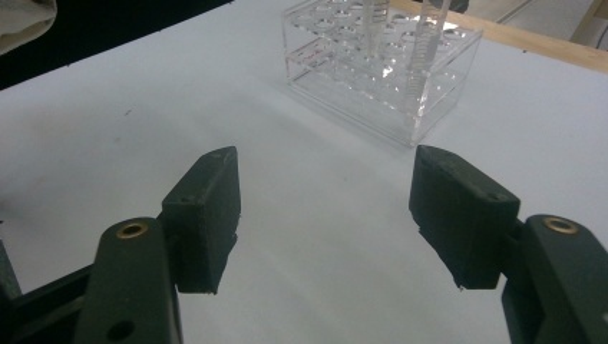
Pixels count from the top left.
Q: I'd like the distance from the camera to the point at (151, 182). [meters] Just the number.
A: 0.253
Q: What's the range from the camera to the point at (148, 138)? [meters] Just the number.
A: 0.289
Q: Am I right that the point at (373, 49) is closer to the camera than the point at (545, 310), or not?
A: no
Q: depth from camera for the point at (119, 227)
[meters] Just the number.
A: 0.070
Q: what depth is the point at (346, 314) at
[meters] Just the number.
A: 0.179
Q: The point at (115, 291) is how far from the camera? [meters] Just the number.
A: 0.054
